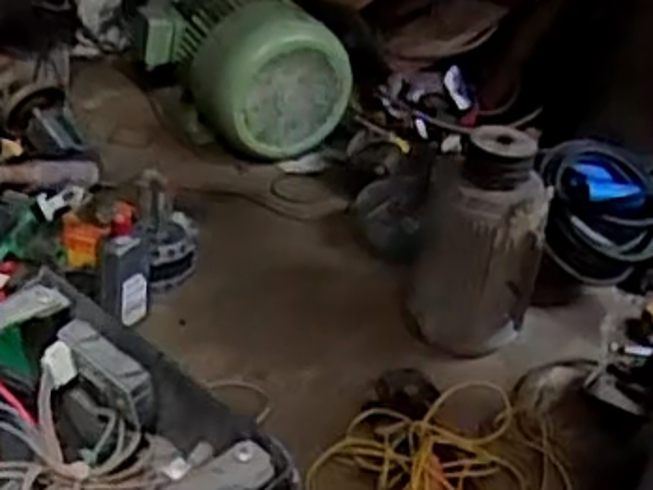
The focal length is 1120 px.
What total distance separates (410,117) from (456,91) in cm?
9.0

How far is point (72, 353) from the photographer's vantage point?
0.403 m

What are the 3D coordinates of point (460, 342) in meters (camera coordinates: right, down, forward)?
(0.197, 0.144, 1.662)

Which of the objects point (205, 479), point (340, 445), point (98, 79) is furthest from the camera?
point (98, 79)

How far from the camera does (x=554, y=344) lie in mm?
1700

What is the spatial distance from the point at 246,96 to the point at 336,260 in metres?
0.293

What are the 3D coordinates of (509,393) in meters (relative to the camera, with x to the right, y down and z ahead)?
(0.263, 0.215, 1.630)

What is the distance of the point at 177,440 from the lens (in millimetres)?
403

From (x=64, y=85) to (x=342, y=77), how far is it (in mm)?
431

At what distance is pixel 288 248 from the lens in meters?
1.744

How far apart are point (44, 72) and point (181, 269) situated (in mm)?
364

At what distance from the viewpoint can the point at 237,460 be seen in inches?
13.72

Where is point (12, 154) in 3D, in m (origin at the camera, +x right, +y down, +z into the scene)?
(-0.464, -0.133, 1.627)

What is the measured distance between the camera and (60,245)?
62.20 inches

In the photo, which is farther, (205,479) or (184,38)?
(184,38)

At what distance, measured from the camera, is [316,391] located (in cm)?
161.7

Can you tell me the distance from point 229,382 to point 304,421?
12.3 centimetres

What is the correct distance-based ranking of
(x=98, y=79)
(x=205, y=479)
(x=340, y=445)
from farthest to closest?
(x=98, y=79)
(x=340, y=445)
(x=205, y=479)

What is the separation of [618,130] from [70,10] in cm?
83.8

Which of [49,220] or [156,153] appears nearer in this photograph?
[49,220]

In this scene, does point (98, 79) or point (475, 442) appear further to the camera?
point (98, 79)

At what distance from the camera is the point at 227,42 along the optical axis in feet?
5.117

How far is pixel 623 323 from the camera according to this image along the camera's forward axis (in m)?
1.748
